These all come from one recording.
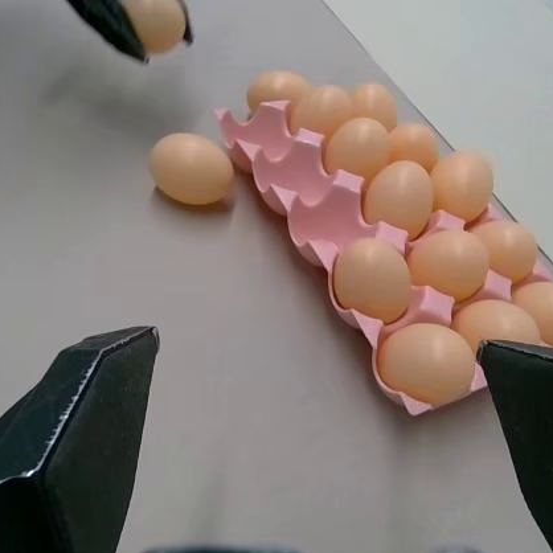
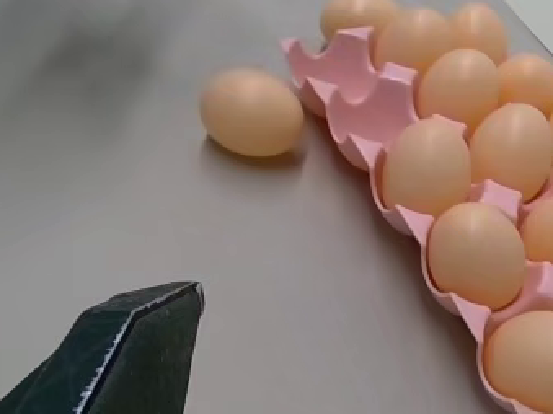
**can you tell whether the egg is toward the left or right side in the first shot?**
Left

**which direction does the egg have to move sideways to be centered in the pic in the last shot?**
Left

